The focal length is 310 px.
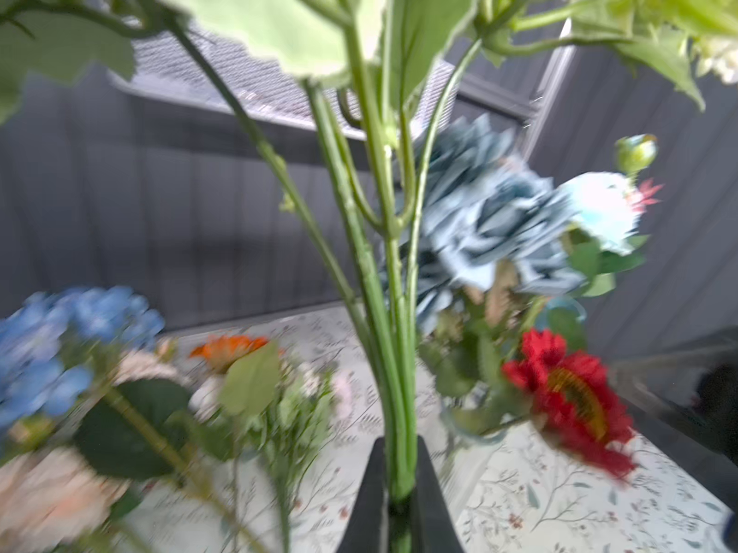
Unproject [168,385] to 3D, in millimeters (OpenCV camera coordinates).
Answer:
(-233, 120, 388)

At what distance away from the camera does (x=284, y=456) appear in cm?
37.2

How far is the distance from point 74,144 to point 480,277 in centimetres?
46.1

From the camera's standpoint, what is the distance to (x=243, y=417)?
14.61 inches

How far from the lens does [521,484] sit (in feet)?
1.431

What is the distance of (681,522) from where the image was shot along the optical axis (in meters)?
0.430

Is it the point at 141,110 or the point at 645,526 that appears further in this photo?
the point at 645,526

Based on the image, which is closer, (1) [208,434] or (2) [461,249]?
(2) [461,249]

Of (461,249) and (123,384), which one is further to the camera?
(123,384)

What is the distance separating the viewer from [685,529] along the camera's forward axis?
16.63 inches

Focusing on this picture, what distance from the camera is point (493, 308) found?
19.0 cm

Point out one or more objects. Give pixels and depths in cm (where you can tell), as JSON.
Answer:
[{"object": "blue hydrangea", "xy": [45, 349], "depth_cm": 30.4}, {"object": "clear glass vase", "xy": [473, 426]}, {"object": "orange sunflower", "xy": [229, 347], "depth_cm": 36.8}]

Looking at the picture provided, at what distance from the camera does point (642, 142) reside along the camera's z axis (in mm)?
263

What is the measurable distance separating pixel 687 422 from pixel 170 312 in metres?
0.627

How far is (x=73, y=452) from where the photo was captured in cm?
29.6

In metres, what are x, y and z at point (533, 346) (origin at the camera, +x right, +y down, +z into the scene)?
(0.101, 0.040, 0.181)

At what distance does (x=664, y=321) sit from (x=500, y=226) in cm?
65.1

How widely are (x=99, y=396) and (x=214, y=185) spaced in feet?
0.907
